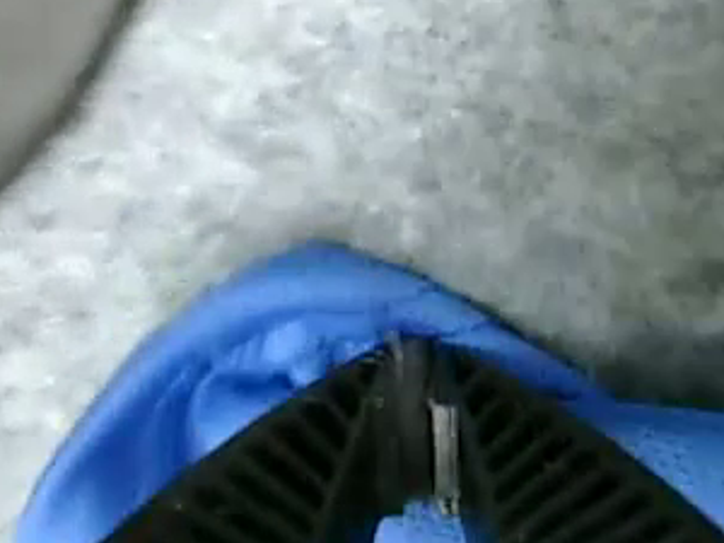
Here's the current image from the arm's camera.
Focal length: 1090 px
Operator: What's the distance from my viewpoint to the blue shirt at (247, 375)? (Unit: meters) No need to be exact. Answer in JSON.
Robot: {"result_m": 0.13}
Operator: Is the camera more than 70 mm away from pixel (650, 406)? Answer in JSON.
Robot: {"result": true}
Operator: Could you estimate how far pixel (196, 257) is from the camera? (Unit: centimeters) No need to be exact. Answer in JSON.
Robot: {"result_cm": 13}
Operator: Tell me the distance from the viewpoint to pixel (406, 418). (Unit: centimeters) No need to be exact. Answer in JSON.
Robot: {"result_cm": 12}
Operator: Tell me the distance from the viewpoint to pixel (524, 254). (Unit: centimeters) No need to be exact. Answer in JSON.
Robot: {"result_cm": 13}
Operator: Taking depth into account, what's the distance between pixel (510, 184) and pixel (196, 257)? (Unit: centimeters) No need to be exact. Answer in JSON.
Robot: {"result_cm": 4}
